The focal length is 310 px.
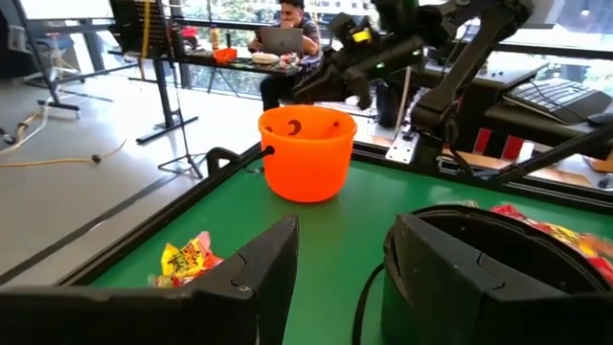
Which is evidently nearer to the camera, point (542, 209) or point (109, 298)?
point (109, 298)

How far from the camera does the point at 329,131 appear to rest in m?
0.61

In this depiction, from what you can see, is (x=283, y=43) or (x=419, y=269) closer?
(x=419, y=269)

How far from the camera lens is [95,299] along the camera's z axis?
0.04 metres

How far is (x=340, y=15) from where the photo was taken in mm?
438

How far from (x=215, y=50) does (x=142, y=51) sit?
0.48 m

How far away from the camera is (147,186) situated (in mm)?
2054

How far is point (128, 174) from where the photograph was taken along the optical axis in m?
2.16

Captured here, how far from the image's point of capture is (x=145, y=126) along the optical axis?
2.88 meters

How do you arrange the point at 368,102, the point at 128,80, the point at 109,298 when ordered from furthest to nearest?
the point at 128,80
the point at 368,102
the point at 109,298

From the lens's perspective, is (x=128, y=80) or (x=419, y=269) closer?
(x=419, y=269)

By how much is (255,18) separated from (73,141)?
2.03 metres

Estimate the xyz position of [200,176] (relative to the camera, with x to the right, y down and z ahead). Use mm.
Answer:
(-762, 9, 2173)

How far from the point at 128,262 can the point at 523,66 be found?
1226 millimetres

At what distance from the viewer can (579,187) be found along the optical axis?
611 mm

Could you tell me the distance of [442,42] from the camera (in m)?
0.48

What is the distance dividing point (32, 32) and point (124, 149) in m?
1.50

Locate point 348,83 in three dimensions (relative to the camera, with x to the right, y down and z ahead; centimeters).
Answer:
(5.6, -13.2, 44.7)

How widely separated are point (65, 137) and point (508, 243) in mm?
3255

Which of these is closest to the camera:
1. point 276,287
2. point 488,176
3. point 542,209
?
point 276,287

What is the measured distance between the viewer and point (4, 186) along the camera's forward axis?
198.1cm

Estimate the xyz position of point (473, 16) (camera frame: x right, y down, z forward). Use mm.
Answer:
(286, -276, 534)

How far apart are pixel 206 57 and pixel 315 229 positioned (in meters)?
1.90
